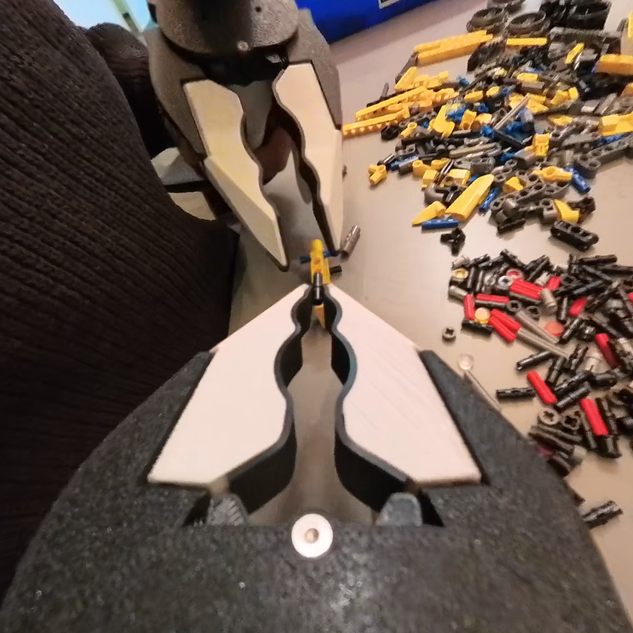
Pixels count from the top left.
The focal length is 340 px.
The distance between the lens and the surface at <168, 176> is 36.2 centimeters.
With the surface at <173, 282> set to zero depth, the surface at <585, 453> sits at -6.2 centimeters.
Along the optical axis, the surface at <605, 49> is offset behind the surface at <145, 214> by 9.1 centimeters.
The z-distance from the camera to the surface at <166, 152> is 40.3 centimeters.
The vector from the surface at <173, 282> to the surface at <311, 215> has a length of 13.0 centimeters.
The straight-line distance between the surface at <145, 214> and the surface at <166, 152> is 27.1 centimeters.
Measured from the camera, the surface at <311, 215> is 27.9 centimeters away.
